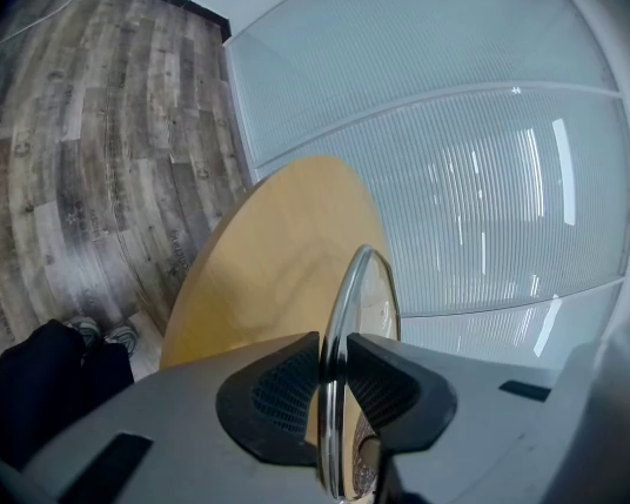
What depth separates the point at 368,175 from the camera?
0.763m

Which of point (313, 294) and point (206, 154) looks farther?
point (206, 154)

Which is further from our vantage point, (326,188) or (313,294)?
(326,188)

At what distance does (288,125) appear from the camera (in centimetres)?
83.4

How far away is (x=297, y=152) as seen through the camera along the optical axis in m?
0.866

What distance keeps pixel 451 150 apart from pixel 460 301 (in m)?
0.730

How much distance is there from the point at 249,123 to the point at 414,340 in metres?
1.649

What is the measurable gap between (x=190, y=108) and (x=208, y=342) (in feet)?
3.766

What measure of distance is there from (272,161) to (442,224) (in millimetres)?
951

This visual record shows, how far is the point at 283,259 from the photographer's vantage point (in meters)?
0.161

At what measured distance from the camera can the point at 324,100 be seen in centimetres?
71.5

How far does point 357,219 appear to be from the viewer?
15.43 inches

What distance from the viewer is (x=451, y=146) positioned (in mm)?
558

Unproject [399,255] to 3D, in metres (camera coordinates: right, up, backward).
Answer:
(0.410, -0.018, -0.808)

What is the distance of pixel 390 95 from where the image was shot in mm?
589

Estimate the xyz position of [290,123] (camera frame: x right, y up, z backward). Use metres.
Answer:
(-0.139, 0.688, -0.828)

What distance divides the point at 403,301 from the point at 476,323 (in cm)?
44.0

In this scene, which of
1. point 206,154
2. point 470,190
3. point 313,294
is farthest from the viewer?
point 206,154

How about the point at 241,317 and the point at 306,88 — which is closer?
the point at 241,317

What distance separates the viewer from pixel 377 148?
2.310 feet

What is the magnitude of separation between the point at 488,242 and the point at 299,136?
106.8 cm

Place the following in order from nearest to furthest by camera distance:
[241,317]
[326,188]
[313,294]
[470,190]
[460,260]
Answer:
1. [241,317]
2. [313,294]
3. [326,188]
4. [470,190]
5. [460,260]

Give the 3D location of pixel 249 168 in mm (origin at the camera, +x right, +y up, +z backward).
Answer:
(-402, 506, -994)
